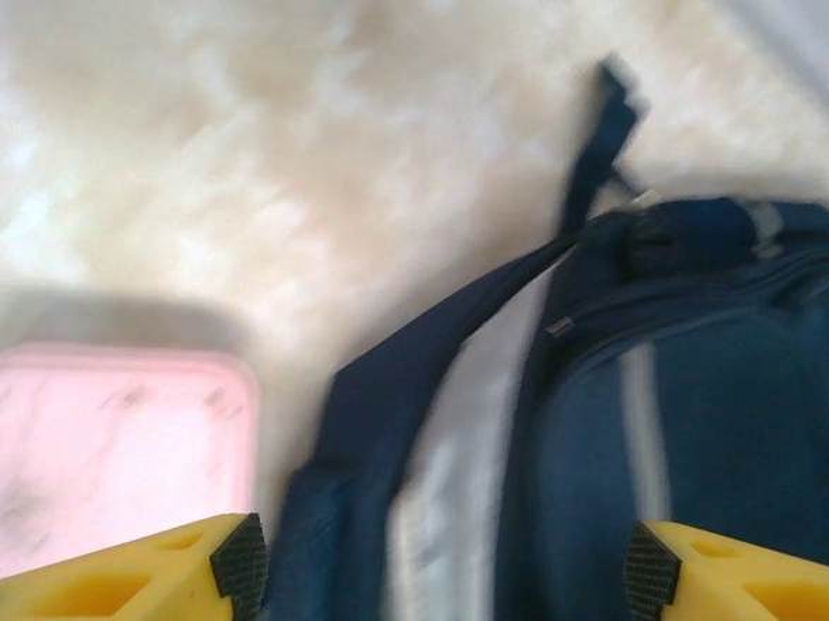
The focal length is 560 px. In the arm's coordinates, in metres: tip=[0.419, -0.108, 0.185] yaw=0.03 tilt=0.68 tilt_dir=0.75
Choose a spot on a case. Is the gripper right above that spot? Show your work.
Case: at (120, 452)
Spot straight below the gripper: (258, 422)
Gap right in the image ≈ -0.047 m
Gap up in the image ≈ -0.007 m
Image right, in the arm's axes = (cos(yaw), sin(yaw)) = (cos(0.03), sin(0.03)) = (1.000, 0.030)
Image up, in the arm's axes = (-sin(yaw), cos(yaw)) = (-0.030, 1.000)
Move = gap right × image right + gap up × image up = -0.047 × (1.000, 0.030) + (-0.007) × (-0.030, 1.000) = (-0.047, -0.008) m
New position = tip + move = (0.419, -0.108) + (-0.047, -0.008) = (0.372, -0.116) m
Distance to move = √((-0.047)² + (-0.008)²) = 0.048 m
Lined up (within 0.02 m)? 0.048 ≥ 0.02, so no
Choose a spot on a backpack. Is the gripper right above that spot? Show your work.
Backpack: at (735, 425)
Spot straight below the gripper: (258, 422)
Gap right in the image ≈ 0.193 m
Gap up in the image ≈ -0.007 m
Image right, in the arm's axes = (cos(yaw), sin(yaw)) = (cos(0.03), sin(0.03)) = (1.000, 0.030)
Image up, in the arm's axes = (-sin(yaw), cos(yaw)) = (-0.030, 1.000)
Move = gap right × image right + gap up × image up = 0.193 × (1.000, 0.030) + (-0.007) × (-0.030, 1.000) = (0.193, -0.001) m
New position = tip + move = (0.419, -0.108) + (0.193, -0.001) = (0.612, -0.109) m
Distance to move = √(0.193² + (-0.001)²) = 0.193 m
Lined up (within 0.02 m)? 0.193 ≥ 0.02, so no
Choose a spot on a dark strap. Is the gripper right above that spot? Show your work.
Dark strap: at (425, 367)
Spot straight below the gripper: (258, 422)
Gap right in the image ≈ 0.061 m
Gap up in the image ≈ 0.021 m
Image right, in the arm's axes = (cos(yaw), sin(yaw)) = (cos(0.03), sin(0.03)) = (1.000, 0.030)
Image up, in the arm's axes = (-sin(yaw), cos(yaw)) = (-0.030, 1.000)
Move = gap right × image right + gap up × image up = 0.061 × (1.000, 0.030) + 0.021 × (-0.030, 1.000) = (0.060, 0.023) m
New position = tip + move = (0.419, -0.108) + (0.060, 0.023) = (0.479, -0.085) m
Distance to move = √(0.060² + 0.023²) = 0.064 m
Lined up (within 0.02 m)? 0.064 ≥ 0.02, so no
